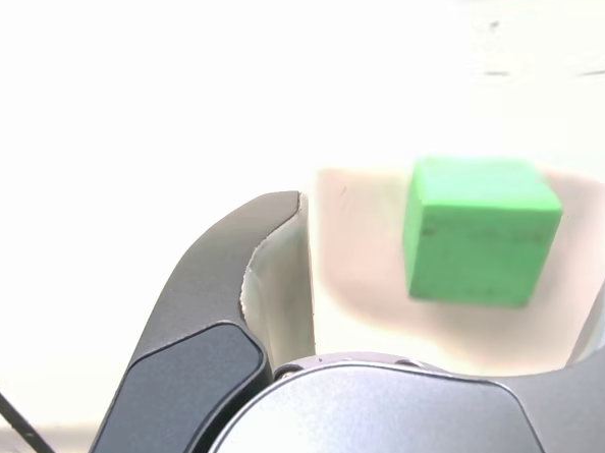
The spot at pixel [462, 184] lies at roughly 0.128 metres from the camera.
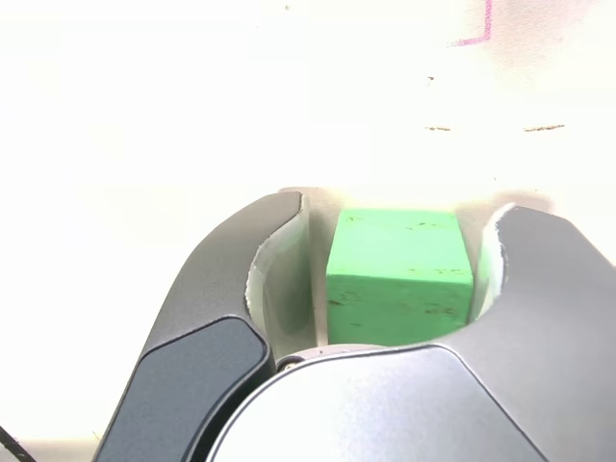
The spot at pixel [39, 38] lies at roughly 0.128 metres from the camera.
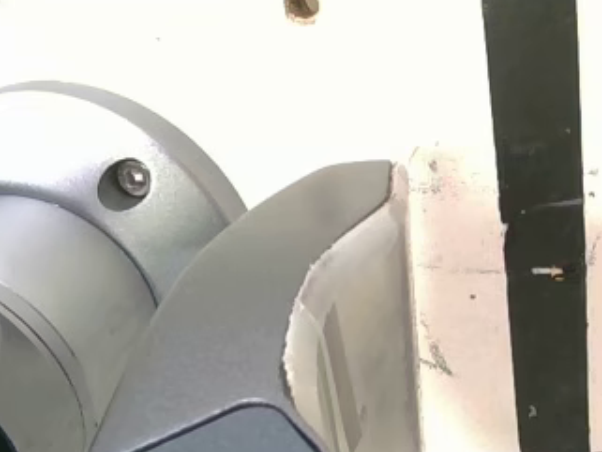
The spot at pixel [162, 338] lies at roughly 0.087 metres from the camera.
